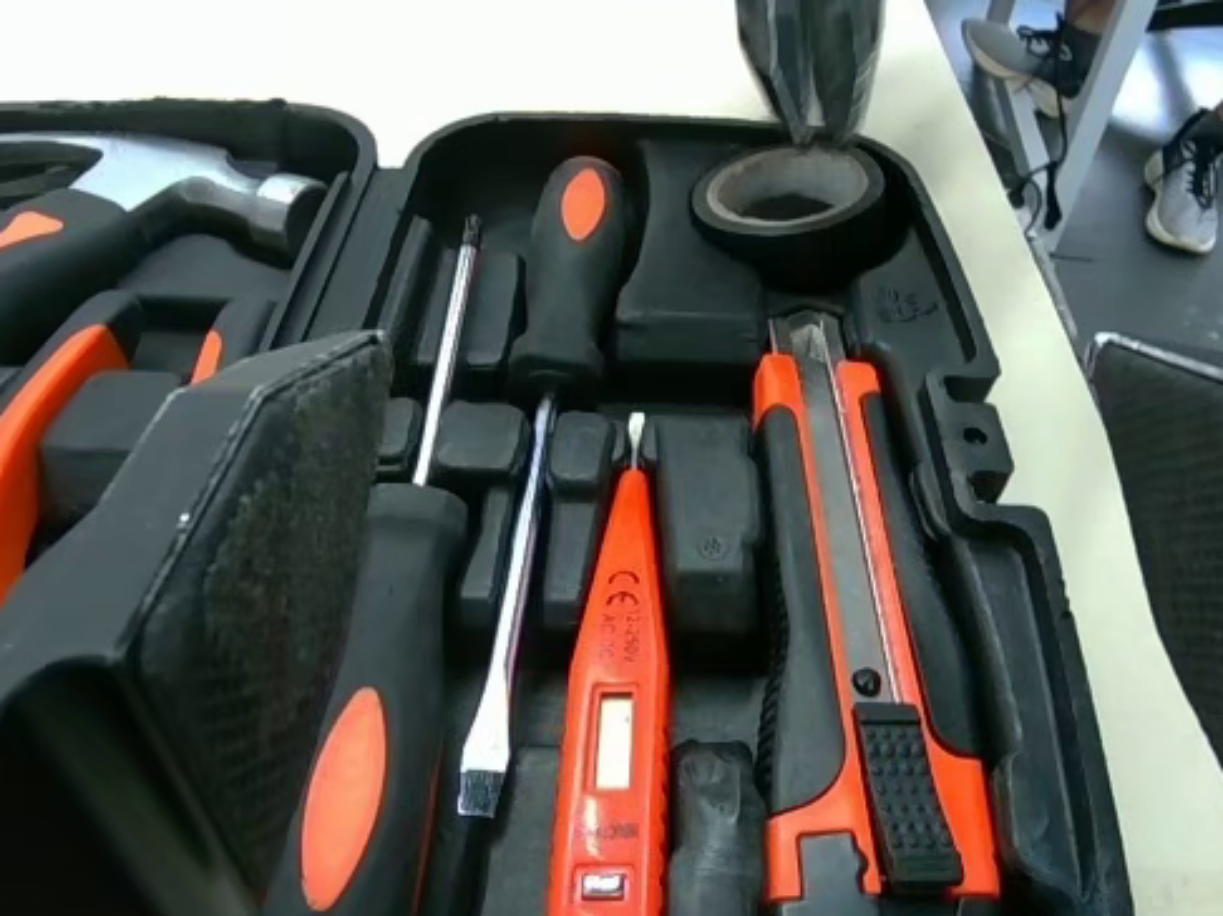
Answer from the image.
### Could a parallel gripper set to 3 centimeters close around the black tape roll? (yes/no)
no

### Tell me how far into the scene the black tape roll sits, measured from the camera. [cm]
26 centimeters.

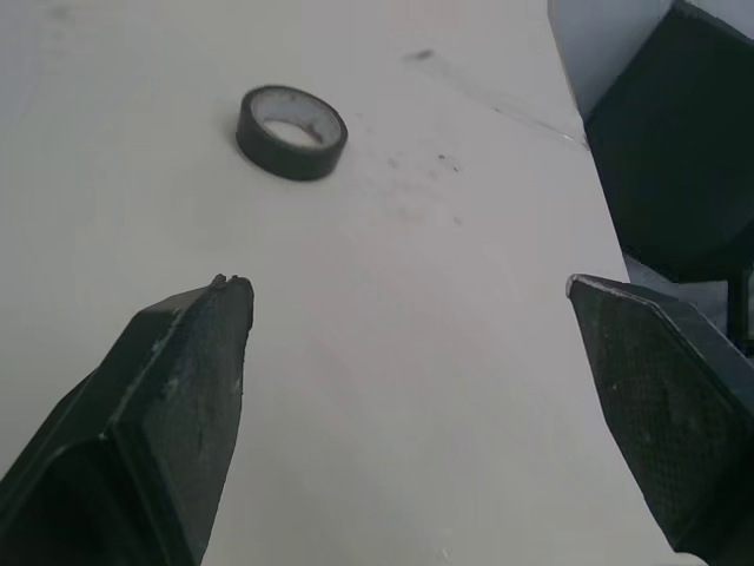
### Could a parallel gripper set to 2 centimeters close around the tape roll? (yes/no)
no

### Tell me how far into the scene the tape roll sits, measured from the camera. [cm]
24 centimeters.

